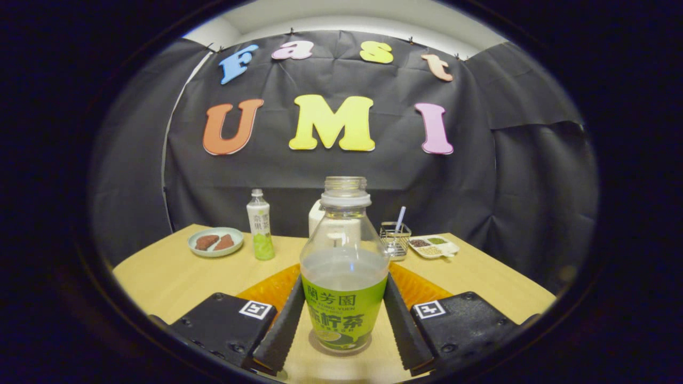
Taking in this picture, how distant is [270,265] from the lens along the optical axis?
0.399 metres

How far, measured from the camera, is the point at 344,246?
10.1cm

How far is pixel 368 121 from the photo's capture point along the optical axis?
0.652 metres

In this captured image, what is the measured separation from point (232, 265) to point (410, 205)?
70.0 centimetres

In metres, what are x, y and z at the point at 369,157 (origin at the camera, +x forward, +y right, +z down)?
(0.665, 0.092, -0.173)

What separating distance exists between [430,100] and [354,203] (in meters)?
0.874

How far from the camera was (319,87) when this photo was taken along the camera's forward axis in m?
0.611

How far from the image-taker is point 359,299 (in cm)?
9.0

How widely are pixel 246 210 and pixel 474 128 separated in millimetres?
1210

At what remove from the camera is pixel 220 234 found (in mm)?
509

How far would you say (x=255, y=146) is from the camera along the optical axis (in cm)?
60.7

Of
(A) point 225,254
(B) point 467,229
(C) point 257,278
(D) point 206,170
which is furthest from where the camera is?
(B) point 467,229

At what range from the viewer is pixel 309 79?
59.7cm

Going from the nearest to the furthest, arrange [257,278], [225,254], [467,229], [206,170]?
1. [257,278]
2. [225,254]
3. [206,170]
4. [467,229]

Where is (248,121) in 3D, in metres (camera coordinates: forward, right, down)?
(0.587, -0.421, -0.368)

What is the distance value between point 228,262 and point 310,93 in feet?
2.601

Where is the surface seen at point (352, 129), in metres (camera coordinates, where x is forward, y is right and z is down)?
(0.649, 0.024, -0.307)

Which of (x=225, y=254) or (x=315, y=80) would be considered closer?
(x=225, y=254)

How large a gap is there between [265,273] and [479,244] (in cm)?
105.8

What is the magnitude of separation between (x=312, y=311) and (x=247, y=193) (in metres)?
0.657

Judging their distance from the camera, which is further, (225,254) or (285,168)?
(285,168)

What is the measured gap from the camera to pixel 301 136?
630 millimetres

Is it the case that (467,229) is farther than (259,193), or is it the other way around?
(467,229)
